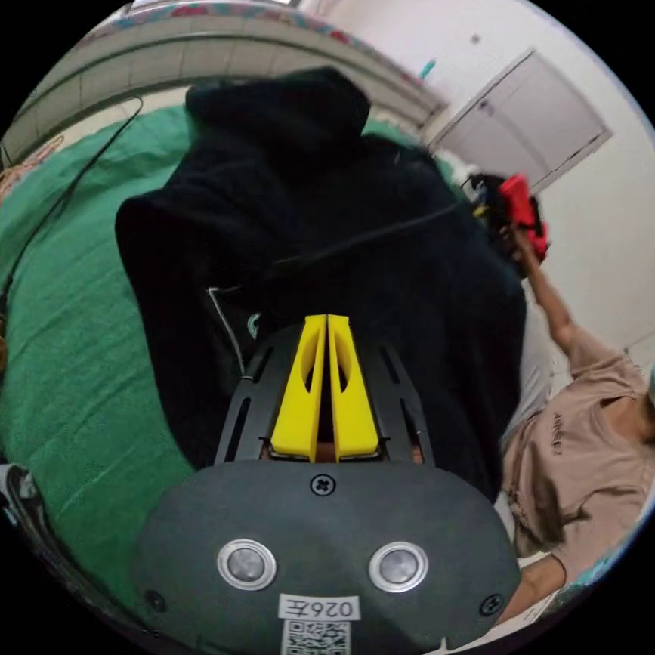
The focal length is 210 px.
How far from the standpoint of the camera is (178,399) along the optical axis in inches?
4.89

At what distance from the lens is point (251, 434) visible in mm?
65

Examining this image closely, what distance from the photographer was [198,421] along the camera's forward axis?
0.412 feet

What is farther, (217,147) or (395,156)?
(395,156)

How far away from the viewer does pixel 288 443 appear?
63 mm

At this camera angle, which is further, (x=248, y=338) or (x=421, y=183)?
(x=421, y=183)

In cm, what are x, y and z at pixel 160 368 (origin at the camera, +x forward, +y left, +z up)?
(12.5, 12.1, -3.0)

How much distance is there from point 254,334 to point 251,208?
10.4 centimetres

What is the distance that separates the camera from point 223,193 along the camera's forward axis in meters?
0.140

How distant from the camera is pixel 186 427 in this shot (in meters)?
0.121

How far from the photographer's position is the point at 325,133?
20.0cm

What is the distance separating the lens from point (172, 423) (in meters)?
0.118

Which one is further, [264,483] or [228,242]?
[228,242]

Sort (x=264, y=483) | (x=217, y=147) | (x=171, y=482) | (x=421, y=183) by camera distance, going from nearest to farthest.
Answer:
1. (x=264, y=483)
2. (x=171, y=482)
3. (x=217, y=147)
4. (x=421, y=183)

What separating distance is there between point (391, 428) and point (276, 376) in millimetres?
49

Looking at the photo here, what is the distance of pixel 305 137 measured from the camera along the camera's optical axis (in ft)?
0.622

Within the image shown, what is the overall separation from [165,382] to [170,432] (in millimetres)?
36

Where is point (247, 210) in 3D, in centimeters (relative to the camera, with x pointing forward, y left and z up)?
(15.3, 6.6, 9.6)

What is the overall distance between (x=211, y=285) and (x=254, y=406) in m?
0.103

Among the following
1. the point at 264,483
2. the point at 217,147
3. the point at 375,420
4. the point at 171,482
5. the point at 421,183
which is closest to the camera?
the point at 264,483

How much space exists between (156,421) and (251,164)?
23.3 centimetres

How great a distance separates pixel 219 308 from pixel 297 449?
0.376 ft

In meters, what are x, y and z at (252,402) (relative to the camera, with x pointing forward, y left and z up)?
(0.075, 0.028, -0.028)
